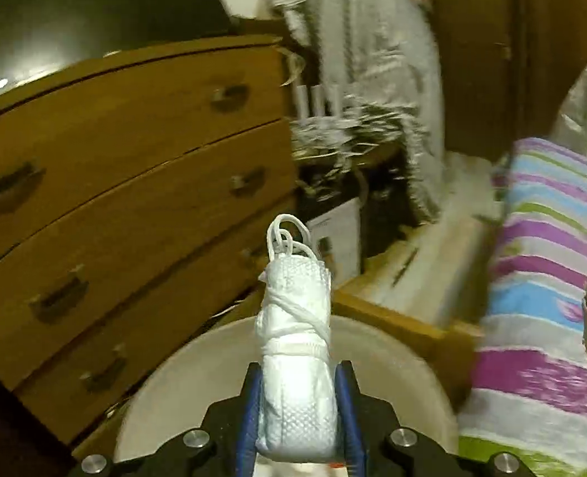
I need the depth offset of the spot at pixel (250, 105) relative to the spot at pixel (134, 301), please. (in centimetres) Roughly is fine.
=> 13
I'm wondering how far the spot at pixel (90, 301) is from the spot at pixel (124, 215). (in centimetres) Roughly is fine.
=> 15
Depth reading at the spot at pixel (90, 301) in centimetres? Roughly is fine.
=> 47
Give the depth of the spot at pixel (187, 264) relative to the camera. (in centimetres) Roughly is fine.
=> 65
Estimate the camera's range to the spot at pixel (528, 64). (in centimetres) Roughly is fine.
=> 155
